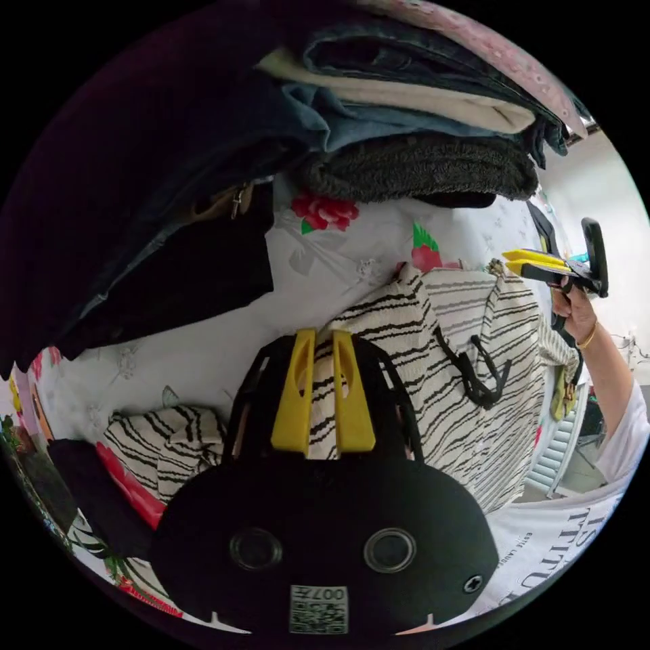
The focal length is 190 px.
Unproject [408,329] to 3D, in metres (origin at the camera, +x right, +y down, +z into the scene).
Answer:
(0.077, -0.001, 0.169)

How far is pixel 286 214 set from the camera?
6.72 inches

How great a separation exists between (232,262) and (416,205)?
9.49 inches

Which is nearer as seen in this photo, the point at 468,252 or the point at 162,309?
the point at 162,309

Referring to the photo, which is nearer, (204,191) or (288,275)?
(204,191)

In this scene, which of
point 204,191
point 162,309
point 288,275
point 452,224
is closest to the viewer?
point 204,191

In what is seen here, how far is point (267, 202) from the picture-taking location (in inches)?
5.01

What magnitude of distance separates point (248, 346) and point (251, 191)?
4.72 inches

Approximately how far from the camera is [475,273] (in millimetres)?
220

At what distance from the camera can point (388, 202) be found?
199 mm

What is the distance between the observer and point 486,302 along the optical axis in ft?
0.723

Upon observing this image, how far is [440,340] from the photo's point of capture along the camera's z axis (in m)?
0.187

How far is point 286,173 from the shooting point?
174mm

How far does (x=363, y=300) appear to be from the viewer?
0.176m

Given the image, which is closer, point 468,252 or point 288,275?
point 288,275

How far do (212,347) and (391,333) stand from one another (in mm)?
157

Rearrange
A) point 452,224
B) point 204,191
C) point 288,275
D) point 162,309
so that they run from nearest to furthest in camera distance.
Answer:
point 204,191, point 162,309, point 288,275, point 452,224

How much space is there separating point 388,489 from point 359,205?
0.787 feet

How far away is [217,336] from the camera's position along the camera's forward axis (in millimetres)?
148

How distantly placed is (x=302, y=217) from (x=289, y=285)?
75 millimetres

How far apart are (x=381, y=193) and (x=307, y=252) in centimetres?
9.7

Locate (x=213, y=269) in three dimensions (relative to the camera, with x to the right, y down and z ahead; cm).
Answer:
(-8.4, -4.6, 12.4)

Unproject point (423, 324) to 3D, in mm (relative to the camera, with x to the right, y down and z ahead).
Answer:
(97, -5, 177)
